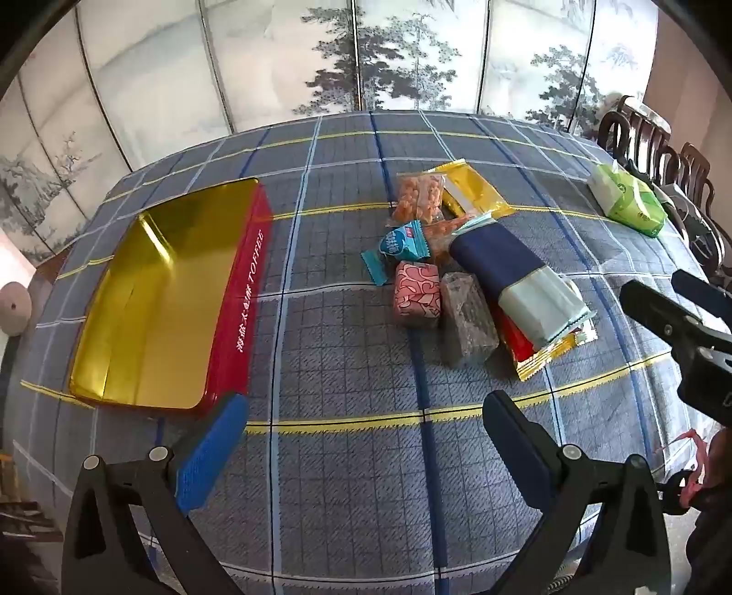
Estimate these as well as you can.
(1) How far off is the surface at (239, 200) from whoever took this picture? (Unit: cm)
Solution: It's 27.1cm away.
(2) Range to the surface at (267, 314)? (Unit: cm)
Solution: Roughly 22.0cm from the viewpoint.
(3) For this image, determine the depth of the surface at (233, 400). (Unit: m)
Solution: It's roughly 0.091m from the lens.
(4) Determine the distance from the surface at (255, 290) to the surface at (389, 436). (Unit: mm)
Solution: I'd say 157mm.
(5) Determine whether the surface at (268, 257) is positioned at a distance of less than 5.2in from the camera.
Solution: No
